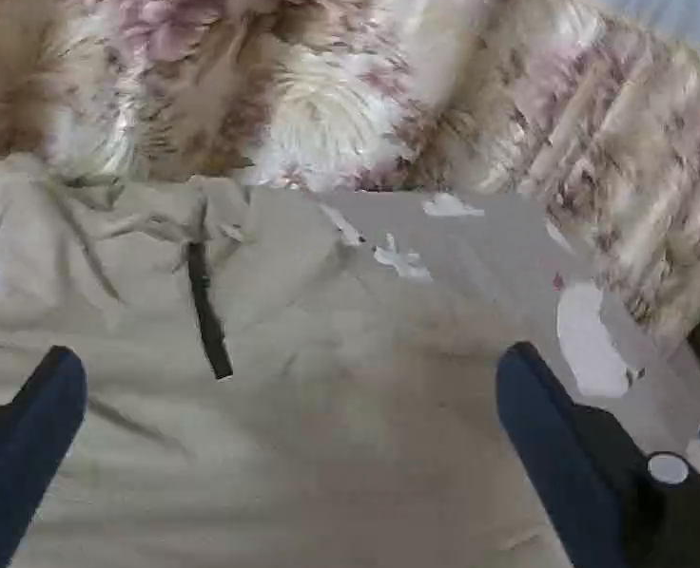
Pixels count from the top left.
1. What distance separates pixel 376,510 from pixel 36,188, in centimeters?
Approximately 27.8 centimeters
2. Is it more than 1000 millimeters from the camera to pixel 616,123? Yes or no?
No
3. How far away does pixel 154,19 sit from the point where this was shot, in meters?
Approximately 0.384 meters
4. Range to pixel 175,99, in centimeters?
Approximately 44.9 centimeters
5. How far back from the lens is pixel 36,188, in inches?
Approximately 12.4 inches
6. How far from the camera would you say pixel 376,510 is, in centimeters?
Approximately 32.4 centimeters
